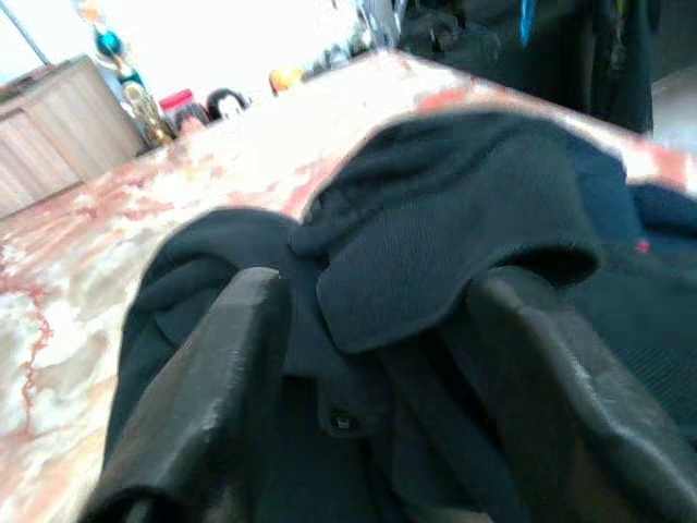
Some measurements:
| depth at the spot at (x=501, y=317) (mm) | 83 |
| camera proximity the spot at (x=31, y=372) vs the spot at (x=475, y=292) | spot at (x=475, y=292) |
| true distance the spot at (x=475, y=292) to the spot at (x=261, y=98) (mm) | 1293 |
